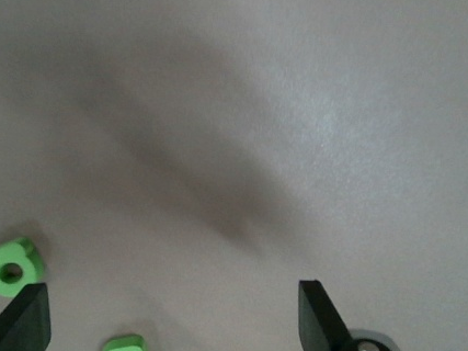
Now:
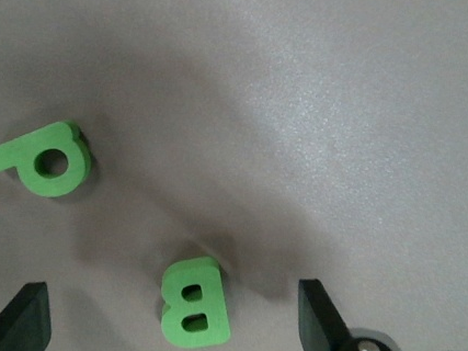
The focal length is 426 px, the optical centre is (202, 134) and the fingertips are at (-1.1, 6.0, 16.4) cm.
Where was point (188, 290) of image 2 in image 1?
out of view
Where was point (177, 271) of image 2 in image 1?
[110, 349]
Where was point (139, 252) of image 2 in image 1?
[83, 332]
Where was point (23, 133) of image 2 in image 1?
out of view
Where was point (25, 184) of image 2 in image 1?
out of view
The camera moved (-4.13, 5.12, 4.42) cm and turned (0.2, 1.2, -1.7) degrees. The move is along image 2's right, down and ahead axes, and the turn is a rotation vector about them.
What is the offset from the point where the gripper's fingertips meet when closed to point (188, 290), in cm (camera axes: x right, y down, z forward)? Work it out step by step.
Same point in image 1: out of view, so can't triangulate
Depth by eye ≈ 15.7 cm
Right of the camera = (x - centre x) × depth / focal length = (188 - 202) × 15.7 / 426 = -0.5 cm
Down from the camera = (y - centre y) × depth / focal length = (290 - 134) × 15.7 / 426 = 5.7 cm
From the fingertips = (right, down, depth) - fingertips = (-0.5, 5.7, 15.7) - (-1.1, 6.0, 16.4) = (0.6, -0.3, -0.7) cm
Would closing now pinch that exact spot? yes
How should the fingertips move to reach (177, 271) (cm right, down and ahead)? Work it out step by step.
Same point in image 1: (110, 349)
Lens distortion: small
Without the rotation = (110, 349) rotated by (-0.2, -1.2, 1.7) degrees = (94, 349)
Shift in x = 94 - 177 = -83 px
Pixels from centre = 94 - 202 = -108 px
Depth = (focal length × move right - pixels from centre × move ahead) / shift = (426 × (-4.13) - (-108) × 4.42) / (-83) = (-1759.38 - (-477.36)) / (-83) = -1282.02 / (-83) = 15.4 cm
Right of the camera = (x - centre x) × depth / focal length = (177 - 202) × 15.4 / 426 = -0.9 cm
Down from the camera = (y - centre y) × depth / focal length = (271 - 134) × 15.4 / 426 = 5.0 cm
From the fingertips = (right, down, depth) - fingertips = (-0.9, 5.0, 15.4) - (-1.1, 6.0, 16.4) = (0.2, -1.0, -1.0) cm
Would closing now pinch that exact spot? maybe
